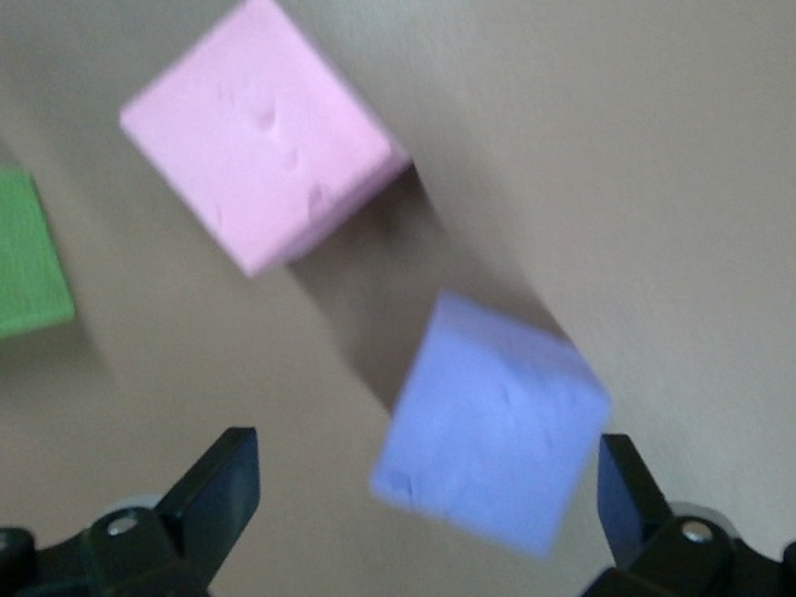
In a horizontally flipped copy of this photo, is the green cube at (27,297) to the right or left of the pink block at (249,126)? right
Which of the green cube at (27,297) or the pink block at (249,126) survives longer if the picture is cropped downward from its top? the green cube
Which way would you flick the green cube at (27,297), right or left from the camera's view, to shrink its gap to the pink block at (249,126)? right
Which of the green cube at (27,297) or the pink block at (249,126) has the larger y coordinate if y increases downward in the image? the green cube
